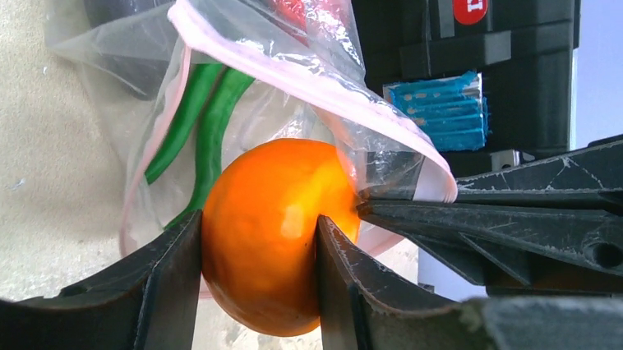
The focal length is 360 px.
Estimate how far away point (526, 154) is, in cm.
30.5
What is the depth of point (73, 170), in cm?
19.1
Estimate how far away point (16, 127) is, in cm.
17.1
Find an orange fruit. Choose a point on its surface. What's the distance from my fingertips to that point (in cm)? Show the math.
Where the fingertips would meet: at (261, 221), depth ≈ 14.8 cm
Orange fruit: at (283, 185), depth ≈ 12.7 cm
Ahead = object depth − fingertip depth = 12.7 − 14.8 = -2.1 cm
Right of the fingertips ≈ 0.9 cm
Down from the fingertips ≈ -1.6 cm
Total distance = √(ahead² + right² + down²) = √((-2.1)² + 0.9² + (-1.6)²) = 2.8 cm
